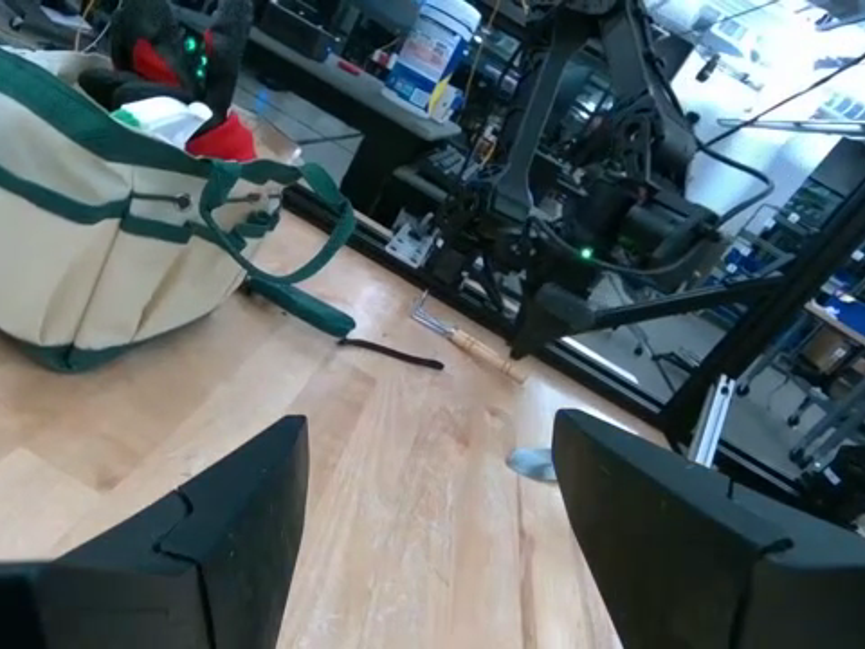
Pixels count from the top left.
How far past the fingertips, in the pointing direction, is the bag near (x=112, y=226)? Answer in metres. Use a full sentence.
Depth-wise, along the approach, the bag near (x=112, y=226) lies in front of the fingers by 0.190 metres.
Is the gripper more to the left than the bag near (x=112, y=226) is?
No.
